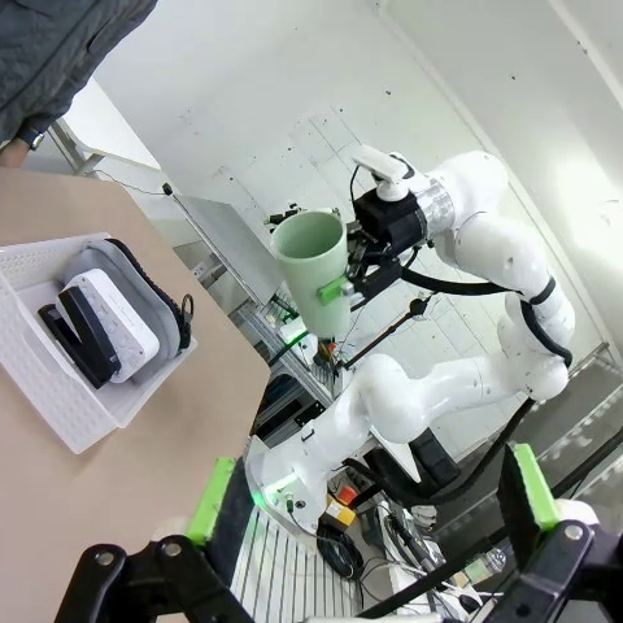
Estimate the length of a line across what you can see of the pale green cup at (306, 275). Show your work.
Real size ≈ 6.4 cm
Edges: (284, 277), (342, 273)
Size in the image = √((342 − 284)² + (277 − 273)²) = 58 px
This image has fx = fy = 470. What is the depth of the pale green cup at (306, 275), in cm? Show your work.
Depth = focal length × real size / size in the image = 470 × 6.4 / 58 = 51.9 cm
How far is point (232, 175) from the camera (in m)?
3.603
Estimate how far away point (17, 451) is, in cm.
32.8
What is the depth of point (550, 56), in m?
2.130
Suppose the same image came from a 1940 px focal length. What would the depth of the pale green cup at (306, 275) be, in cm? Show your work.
Depth = focal length × real size / size in the image = 1940 × 6.4 / 58 = 214.1 cm
